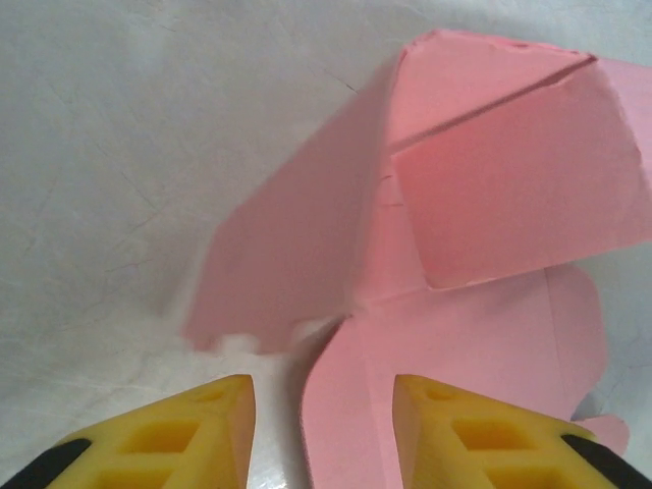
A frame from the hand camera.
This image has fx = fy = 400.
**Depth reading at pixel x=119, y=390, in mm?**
It's 119 mm away.

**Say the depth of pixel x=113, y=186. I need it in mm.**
Approximately 122 mm.

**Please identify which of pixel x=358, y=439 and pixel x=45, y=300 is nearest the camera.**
Should be pixel x=45, y=300.

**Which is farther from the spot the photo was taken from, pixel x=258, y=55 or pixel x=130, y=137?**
I'd go with pixel x=258, y=55.

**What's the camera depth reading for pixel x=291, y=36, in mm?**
Approximately 160 mm.

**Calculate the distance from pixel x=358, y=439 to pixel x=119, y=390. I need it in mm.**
About 93 mm.

